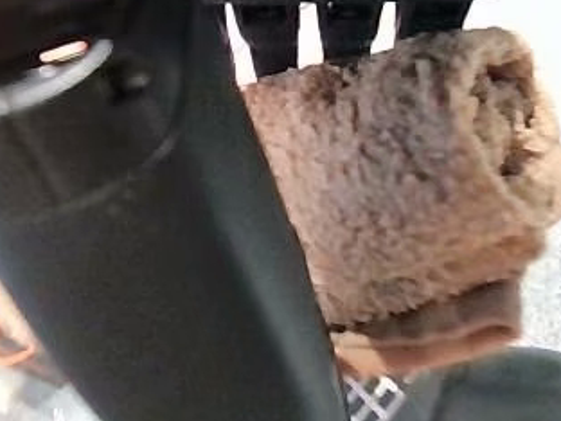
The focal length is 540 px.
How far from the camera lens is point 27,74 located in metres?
0.05

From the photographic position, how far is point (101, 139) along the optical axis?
0.170 ft

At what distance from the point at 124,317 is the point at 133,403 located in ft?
0.05

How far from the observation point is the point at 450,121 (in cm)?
9.2

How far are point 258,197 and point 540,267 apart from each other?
13.3 cm

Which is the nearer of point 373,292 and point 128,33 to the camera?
point 128,33

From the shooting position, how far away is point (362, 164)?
10.4 centimetres

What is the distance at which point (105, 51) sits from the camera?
49 mm

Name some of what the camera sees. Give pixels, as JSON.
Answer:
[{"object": "roll", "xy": [418, 164]}]

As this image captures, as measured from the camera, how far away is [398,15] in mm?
108

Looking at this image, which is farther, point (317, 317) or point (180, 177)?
point (317, 317)

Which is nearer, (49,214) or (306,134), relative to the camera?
(49,214)

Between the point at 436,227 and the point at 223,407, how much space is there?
0.05m

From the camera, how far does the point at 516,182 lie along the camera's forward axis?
0.10m

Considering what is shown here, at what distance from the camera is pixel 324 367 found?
0.08 meters

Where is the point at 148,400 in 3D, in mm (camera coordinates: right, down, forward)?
(-16, 23, 71)

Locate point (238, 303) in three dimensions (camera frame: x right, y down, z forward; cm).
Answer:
(-0.5, 1.1, 6.6)
